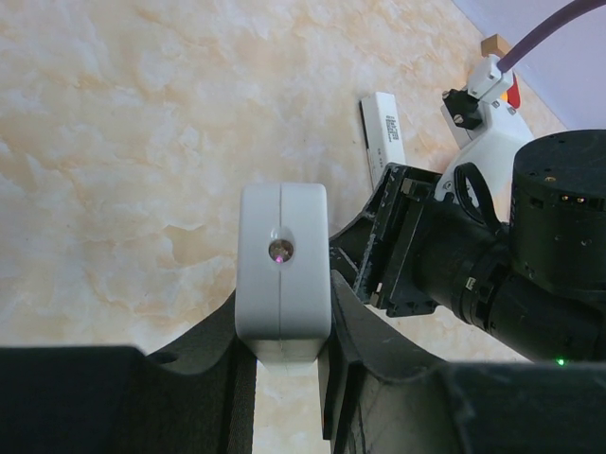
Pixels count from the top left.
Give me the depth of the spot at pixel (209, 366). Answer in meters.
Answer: 0.066 meters
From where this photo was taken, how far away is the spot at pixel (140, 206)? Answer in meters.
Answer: 0.269 meters
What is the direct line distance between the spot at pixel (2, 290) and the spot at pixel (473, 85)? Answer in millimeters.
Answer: 285 millimeters
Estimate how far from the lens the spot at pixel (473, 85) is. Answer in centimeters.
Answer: 23.2 centimeters
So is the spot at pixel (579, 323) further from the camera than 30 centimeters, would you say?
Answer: no
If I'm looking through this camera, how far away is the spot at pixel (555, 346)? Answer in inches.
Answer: 7.6 inches
